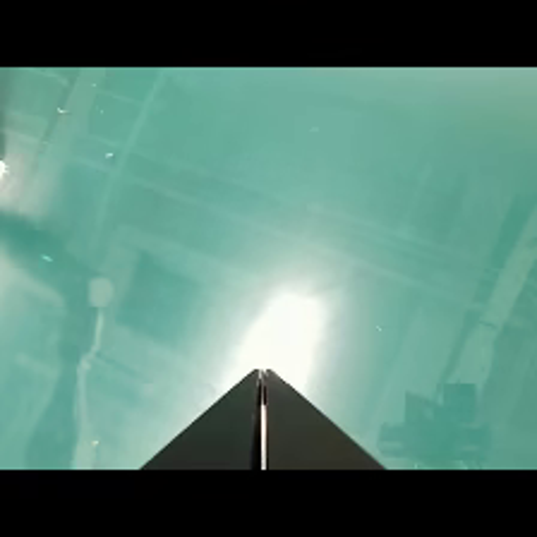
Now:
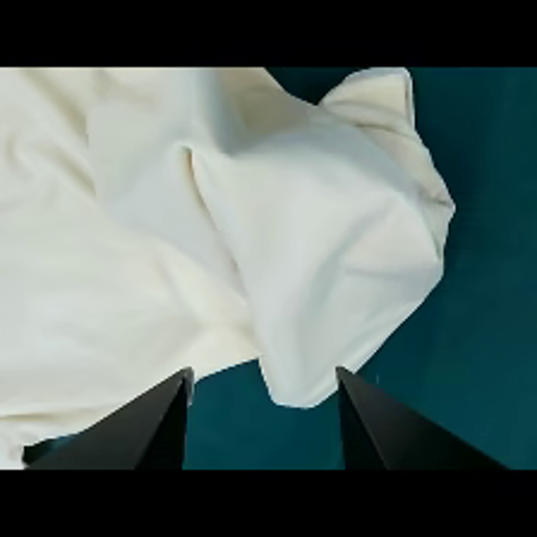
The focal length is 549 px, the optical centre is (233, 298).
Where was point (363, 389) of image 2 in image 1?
on the gripper
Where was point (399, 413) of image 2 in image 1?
on the gripper
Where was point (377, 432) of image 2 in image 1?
on the gripper
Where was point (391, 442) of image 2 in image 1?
on the gripper
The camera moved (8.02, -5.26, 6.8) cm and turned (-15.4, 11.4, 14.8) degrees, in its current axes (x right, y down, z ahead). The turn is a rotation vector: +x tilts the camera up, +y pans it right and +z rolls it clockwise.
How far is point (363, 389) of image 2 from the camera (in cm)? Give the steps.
In image 1: it moves with the camera, so can't triangulate
Estimated depth ≈ 14.7 cm
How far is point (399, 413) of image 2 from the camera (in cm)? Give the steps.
In image 1: it moves with the camera, so can't triangulate
Estimated depth ≈ 12.9 cm
